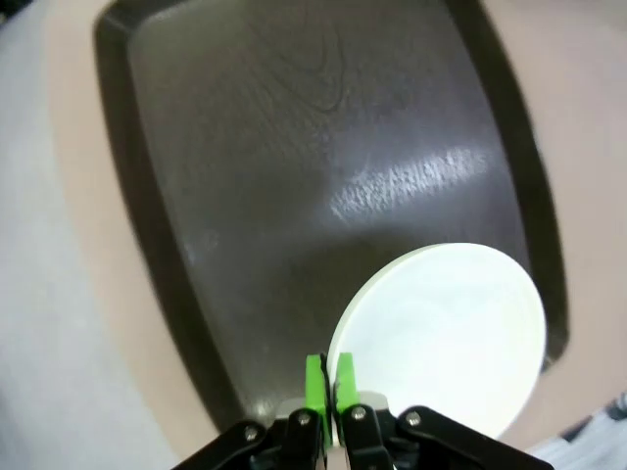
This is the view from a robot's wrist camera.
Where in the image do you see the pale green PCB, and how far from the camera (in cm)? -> The camera can't see the pale green PCB from here.
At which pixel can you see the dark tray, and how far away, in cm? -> <295, 176>, 24 centimeters
